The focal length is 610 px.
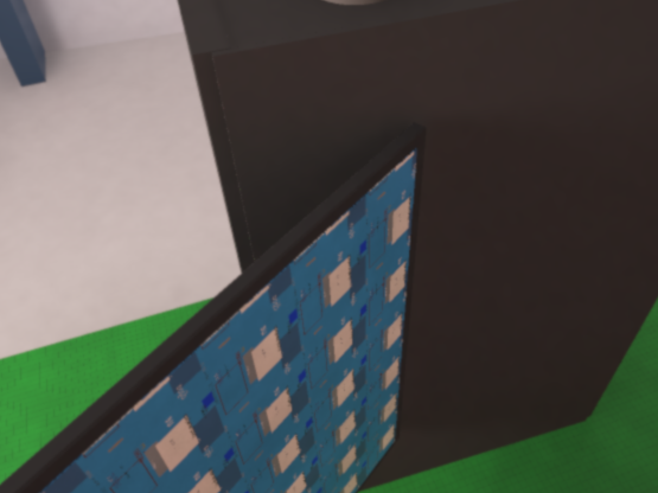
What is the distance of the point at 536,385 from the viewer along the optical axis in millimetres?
628

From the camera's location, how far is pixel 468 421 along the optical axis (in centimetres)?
64.4

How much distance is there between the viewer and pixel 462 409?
24.35 inches

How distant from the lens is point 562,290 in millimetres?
505

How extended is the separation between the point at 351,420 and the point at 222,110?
258 millimetres

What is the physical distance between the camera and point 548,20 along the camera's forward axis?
30.7 centimetres

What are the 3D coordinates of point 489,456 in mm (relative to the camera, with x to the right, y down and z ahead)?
(188, 247, 720)

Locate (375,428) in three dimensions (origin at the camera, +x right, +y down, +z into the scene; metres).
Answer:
(0.039, 0.153, 0.514)

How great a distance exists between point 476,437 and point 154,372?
0.53 meters

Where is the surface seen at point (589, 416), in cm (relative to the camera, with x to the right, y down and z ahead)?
(31.9, 20.8, 74.7)

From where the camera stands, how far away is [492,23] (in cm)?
29.8

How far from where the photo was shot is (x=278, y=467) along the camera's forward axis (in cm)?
37.6

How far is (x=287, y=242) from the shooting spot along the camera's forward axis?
271 mm

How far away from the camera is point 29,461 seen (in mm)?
208
